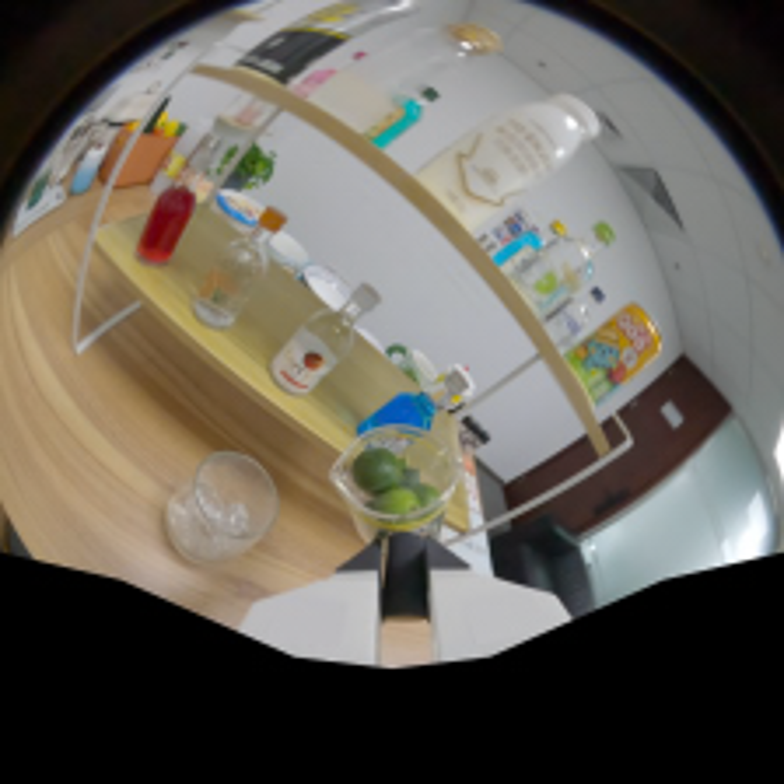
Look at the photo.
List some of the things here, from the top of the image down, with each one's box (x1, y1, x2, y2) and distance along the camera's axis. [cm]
red liquid bottle: [136, 133, 217, 266], 14.5 cm
green potted plant: [228, 144, 276, 189], 95.1 cm
clear glass bottle: [192, 206, 287, 329], 17.4 cm
white bowl: [270, 231, 312, 273], 57.3 cm
white bowl: [301, 266, 350, 312], 64.8 cm
clear glass bottle: [270, 284, 382, 396], 19.9 cm
yellow snack package: [564, 304, 662, 402], 18.4 cm
blue liquid bottle: [357, 371, 469, 434], 23.7 cm
clear drinking glass: [164, 452, 280, 564], 22.9 cm

